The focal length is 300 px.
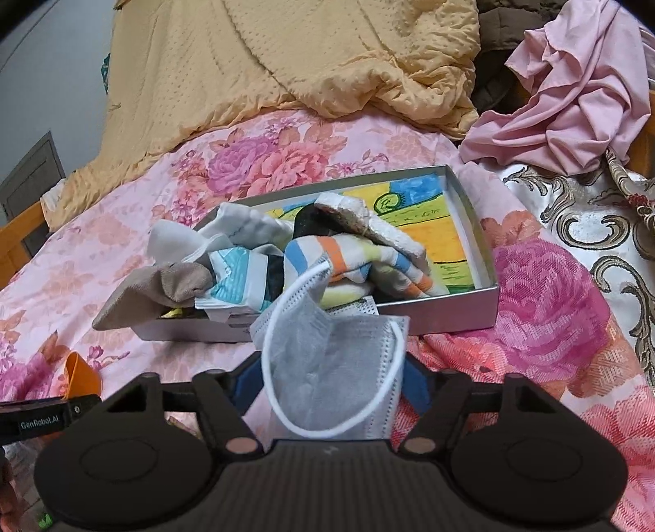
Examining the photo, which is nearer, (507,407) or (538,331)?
(507,407)

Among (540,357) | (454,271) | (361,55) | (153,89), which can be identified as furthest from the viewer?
(153,89)

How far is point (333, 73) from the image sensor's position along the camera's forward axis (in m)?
0.421

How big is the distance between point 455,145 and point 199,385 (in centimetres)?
56.7

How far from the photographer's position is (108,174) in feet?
1.976

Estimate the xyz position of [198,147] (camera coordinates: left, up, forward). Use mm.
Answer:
(273, 280, 533)

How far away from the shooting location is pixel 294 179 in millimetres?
463

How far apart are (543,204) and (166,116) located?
2.518 ft

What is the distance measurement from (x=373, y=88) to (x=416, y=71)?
0.319 ft

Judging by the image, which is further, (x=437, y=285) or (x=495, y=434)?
(x=437, y=285)

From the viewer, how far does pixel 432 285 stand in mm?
191

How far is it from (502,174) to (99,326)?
43.1 centimetres

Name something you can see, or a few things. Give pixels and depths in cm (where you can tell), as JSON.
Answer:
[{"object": "pink garment", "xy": [573, 111]}, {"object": "yellow blanket", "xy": [307, 61], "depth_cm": 51.7}, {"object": "grey face mask", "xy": [332, 368]}, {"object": "box", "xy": [455, 317], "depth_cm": 18.1}, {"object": "tan sock", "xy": [156, 291], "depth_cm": 18.1}]

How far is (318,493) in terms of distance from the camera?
0.043 meters

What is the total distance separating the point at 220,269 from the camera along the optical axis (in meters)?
0.209

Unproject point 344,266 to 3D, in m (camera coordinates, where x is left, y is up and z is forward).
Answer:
(-0.007, 0.010, 0.173)

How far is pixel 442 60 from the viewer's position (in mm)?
388

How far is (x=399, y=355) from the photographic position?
11.5cm
